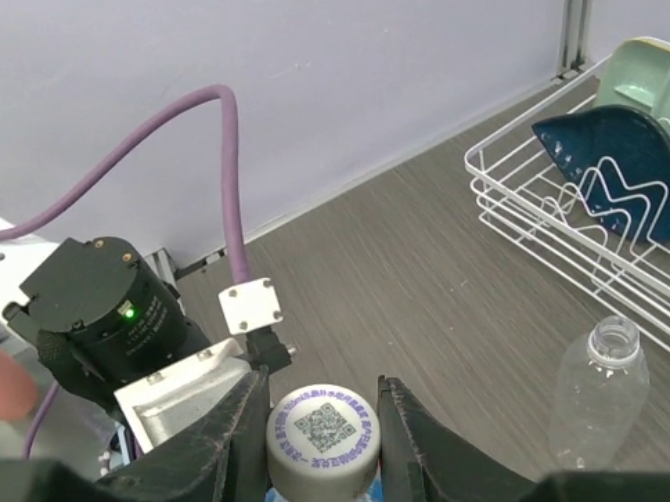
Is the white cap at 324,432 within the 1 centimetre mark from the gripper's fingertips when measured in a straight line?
Nope
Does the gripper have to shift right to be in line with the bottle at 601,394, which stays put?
Yep
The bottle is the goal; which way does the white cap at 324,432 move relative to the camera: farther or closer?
Farther
